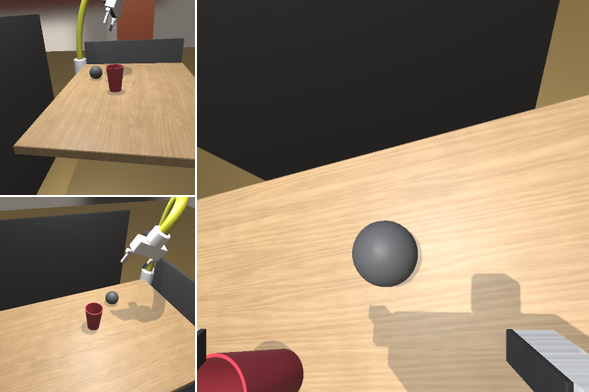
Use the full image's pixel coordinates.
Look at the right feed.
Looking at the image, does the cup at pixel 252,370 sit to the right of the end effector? no
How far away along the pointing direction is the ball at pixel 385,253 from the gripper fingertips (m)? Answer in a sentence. Ignoring sideways offset, the ball at pixel 385,253 is ahead of the fingertips along the gripper's axis by 0.188 m.
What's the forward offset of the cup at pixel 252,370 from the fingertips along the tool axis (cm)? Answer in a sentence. The gripper's remaining advance to be level with the cup at pixel 252,370 is 17.6 cm.
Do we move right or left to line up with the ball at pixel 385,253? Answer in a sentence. With respect to the fingers, the ball at pixel 385,253 is located on the right.
